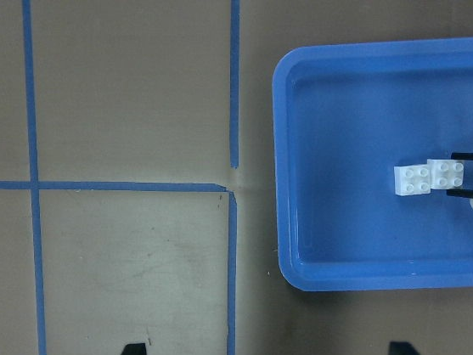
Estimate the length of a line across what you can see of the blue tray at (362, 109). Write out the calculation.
True size ~ 26.6 cm
Edge pixels: (389, 42), (398, 287)
Apparent size = sqrt((398 - 389)**2 + (287 - 42)**2) = 245 px
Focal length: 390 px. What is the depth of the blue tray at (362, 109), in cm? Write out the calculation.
Distance = focal length * true size / apparent size = 390 * 26.6 / 245 = 42.3 cm
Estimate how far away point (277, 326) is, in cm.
48.4
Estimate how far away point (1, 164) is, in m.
0.48
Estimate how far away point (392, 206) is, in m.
0.46
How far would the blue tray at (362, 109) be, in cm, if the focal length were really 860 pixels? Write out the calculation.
Distance = focal length * true size / apparent size = 860 * 26.6 / 245 = 93.4 cm
